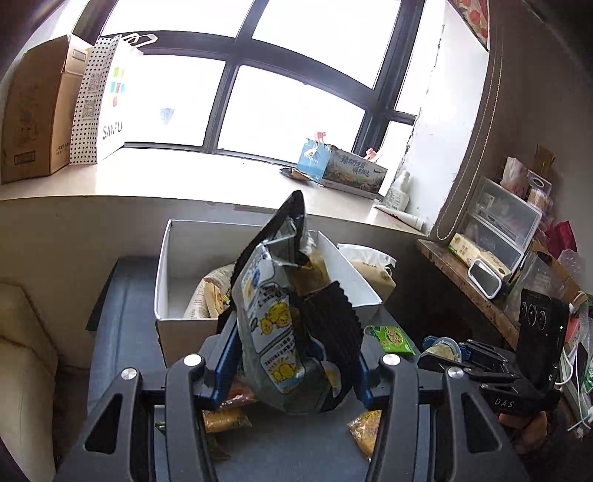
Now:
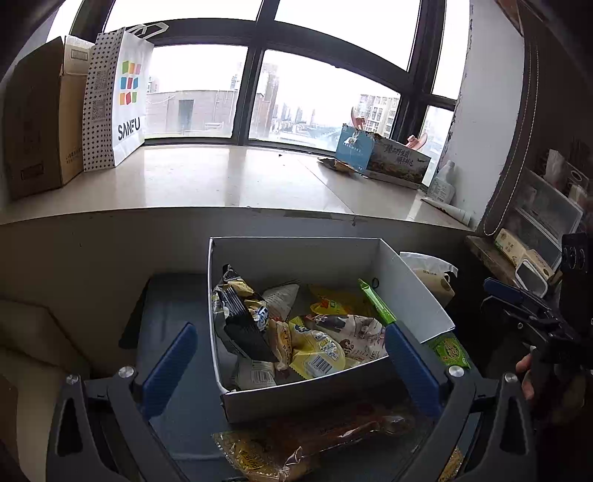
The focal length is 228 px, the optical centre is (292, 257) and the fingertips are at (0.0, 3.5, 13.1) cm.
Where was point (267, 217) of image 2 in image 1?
[219, 210]
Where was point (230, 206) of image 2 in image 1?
[189, 198]
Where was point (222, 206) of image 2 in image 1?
[182, 198]
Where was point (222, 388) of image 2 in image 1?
[158, 316]
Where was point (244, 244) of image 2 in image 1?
[196, 227]
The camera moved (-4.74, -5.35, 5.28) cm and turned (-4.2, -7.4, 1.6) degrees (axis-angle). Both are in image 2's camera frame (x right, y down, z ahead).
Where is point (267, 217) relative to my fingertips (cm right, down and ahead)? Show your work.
Same point in image 1: (219, 210)
Lens distortion: too large to triangulate
Depth ≈ 37.4 cm
Right of the camera = (x - centre x) * depth / focal length = (267 - 292) * 37.4 / 228 = -4.1 cm
Down from the camera = (y - centre y) * depth / focal length = (217 - 257) * 37.4 / 228 = -6.6 cm
From the fingertips = (right, down, depth) - fingertips = (-4.1, -6.6, 37.4) - (0.0, 3.5, 13.1) = (-4.1, -10.1, 24.3) cm
Between the fingers? no
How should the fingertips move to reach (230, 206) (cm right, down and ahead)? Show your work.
Same point in image 1: (189, 198)
Lens distortion: too large to triangulate
Depth ≈ 34.7 cm
Right of the camera ≈ -9.8 cm
Down from the camera ≈ -8.0 cm
From the fingertips = (right, down, depth) - fingertips = (-9.8, -8.0, 34.7) - (0.0, 3.5, 13.1) = (-9.8, -11.5, 21.6) cm
Between the fingers? no
